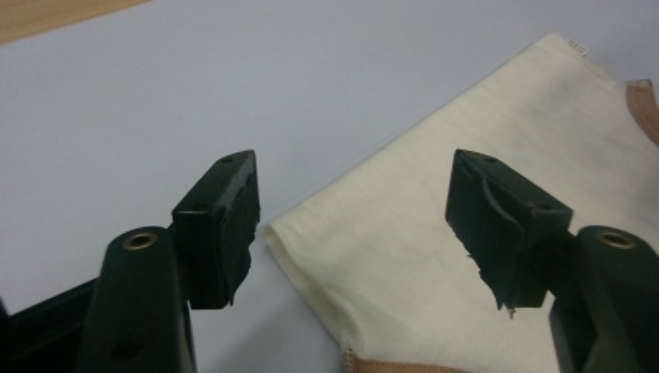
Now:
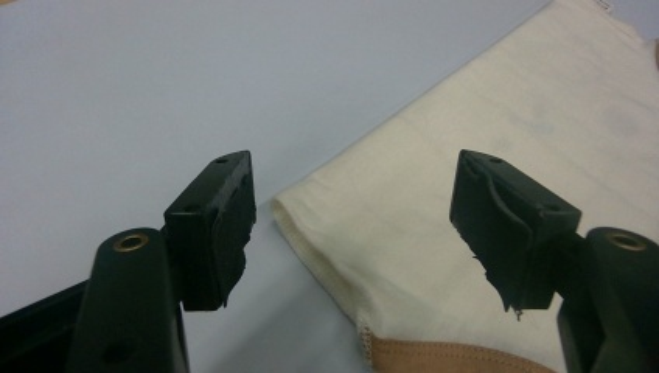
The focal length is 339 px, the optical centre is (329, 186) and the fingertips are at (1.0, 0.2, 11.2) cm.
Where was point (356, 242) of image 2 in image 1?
[343, 267]
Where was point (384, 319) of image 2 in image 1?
[366, 341]
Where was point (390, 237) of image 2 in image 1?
[375, 262]
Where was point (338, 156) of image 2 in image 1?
[328, 185]
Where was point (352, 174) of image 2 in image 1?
[341, 203]
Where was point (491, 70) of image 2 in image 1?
[474, 107]
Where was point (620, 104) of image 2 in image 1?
[594, 142]
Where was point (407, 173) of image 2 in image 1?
[393, 202]
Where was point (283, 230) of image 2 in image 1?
[275, 255]
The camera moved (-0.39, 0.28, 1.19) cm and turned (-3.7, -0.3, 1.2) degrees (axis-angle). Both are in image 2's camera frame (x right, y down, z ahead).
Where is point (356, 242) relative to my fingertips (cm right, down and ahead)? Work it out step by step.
Match in image 1: (343, 267)
Lens distortion: small
Corrected for the turn = (343, 267) rotated by (3.7, 0.3, -1.2) degrees = (346, 244)
Parallax in x = 346 − 356 = -10 px
Pixels from centre = 346 − 329 = 17 px
Depth = (focal length × move right − pixels from centre × move ahead) ÷ parallax = (339 × (-0.39) − 17 × 1.19) ÷ (-10) = (-132.21 − 20.23) ÷ (-10) = -152.44 ÷ (-10) = 15.2 cm
Right of the camera = (x − centre x) × depth ÷ focal length = (356 − 329) × 15.2 ÷ 339 = 1.2 cm
Down from the camera = (y − centre y) × depth ÷ focal length = (242 − 186) × 15.2 ÷ 339 = 2.5 cm
From the fingertips = (right, down, depth) − fingertips = (1.2, 2.5, 15.2) − (1.0, 0.2, 11.2) = (0.2, 2.3, 4.0) cm
If I closed now, would that point be between the fingertips? no
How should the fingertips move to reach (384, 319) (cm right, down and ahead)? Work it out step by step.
Match in image 1: (366, 341)
Lens distortion: small
Corrected for the turn = (366, 341) rotated by (3.7, 0.3, -1.2) degrees = (370, 315)
Parallax in x = 370 − 384 = -14 px
Pixels from centre = 370 − 329 = 41 px
Depth = (focal length × move right − pixels from centre × move ahead) ÷ parallax = (339 × (-0.39) − 41 × 1.19) ÷ (-14) = (-132.21 − 48.79) ÷ (-14) = -181 ÷ (-14) = 12.9 cm
Right of the camera = (x − centre x) × depth ÷ focal length = (384 − 329) × 12.9 ÷ 339 = 2.1 cm
Down from the camera = (y − centre y) × depth ÷ focal length = (319 − 186) × 12.9 ÷ 339 = 5.1 cm
From the fingertips = (right, down, depth) − fingertips = (2.1, 5.1, 12.9) − (1.0, 0.2, 11.2) = (1.1, 4.9, 1.7) cm
If I closed now, would that point be between the fingertips? no
